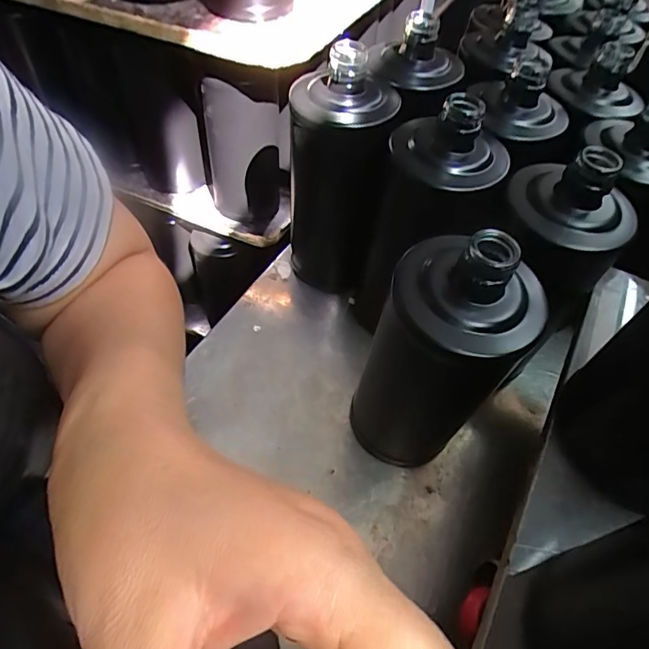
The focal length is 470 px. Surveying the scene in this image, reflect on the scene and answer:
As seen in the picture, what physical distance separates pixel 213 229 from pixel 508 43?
0.385 metres

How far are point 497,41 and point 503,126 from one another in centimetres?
8.3

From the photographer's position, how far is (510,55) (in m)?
0.365

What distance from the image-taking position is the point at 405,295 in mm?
249

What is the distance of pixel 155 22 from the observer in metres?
0.410

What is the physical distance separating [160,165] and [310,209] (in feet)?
0.899

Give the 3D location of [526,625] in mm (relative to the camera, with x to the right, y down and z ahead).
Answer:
(86, 127, 201)

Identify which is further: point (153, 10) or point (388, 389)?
point (153, 10)

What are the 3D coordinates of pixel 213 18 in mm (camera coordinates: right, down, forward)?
(-96, -265, 409)

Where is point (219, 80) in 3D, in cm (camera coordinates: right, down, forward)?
(-9.9, -22.9, 44.5)

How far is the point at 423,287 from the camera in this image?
25.0 centimetres

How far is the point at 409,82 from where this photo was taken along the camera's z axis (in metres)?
0.357

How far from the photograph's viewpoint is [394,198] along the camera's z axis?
0.334 metres

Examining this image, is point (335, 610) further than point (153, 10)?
No

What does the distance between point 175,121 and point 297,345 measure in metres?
0.302

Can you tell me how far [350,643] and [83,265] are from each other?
0.215m

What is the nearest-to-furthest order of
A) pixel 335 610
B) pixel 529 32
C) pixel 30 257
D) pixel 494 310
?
1. pixel 335 610
2. pixel 30 257
3. pixel 494 310
4. pixel 529 32

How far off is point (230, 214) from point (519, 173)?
0.380m

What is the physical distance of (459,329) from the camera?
23.6cm

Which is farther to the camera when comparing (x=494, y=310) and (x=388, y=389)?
(x=388, y=389)

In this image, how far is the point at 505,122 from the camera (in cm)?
33.0

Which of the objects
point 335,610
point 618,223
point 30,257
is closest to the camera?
point 335,610

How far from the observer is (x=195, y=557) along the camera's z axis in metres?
0.108
